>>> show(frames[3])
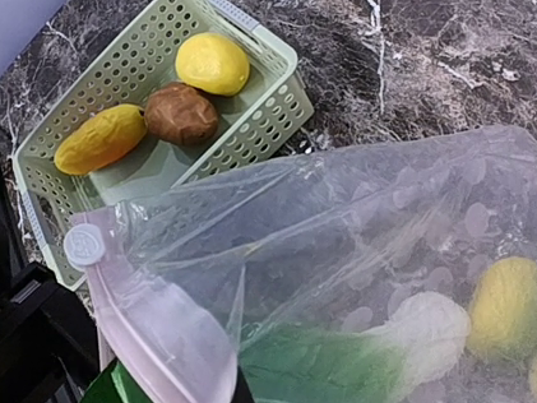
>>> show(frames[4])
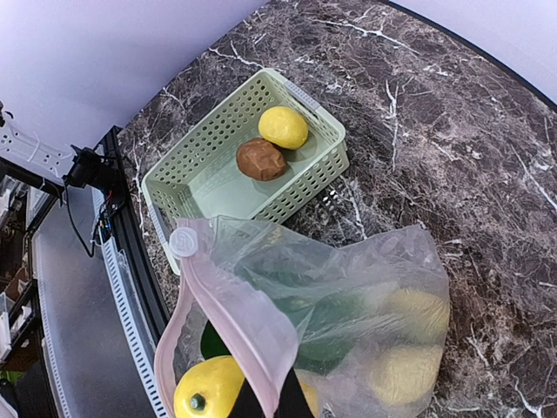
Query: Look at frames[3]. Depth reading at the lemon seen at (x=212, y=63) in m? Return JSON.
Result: {"result_m": 0.424}
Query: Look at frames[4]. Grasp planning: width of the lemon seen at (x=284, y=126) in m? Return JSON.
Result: {"result_m": 0.082}
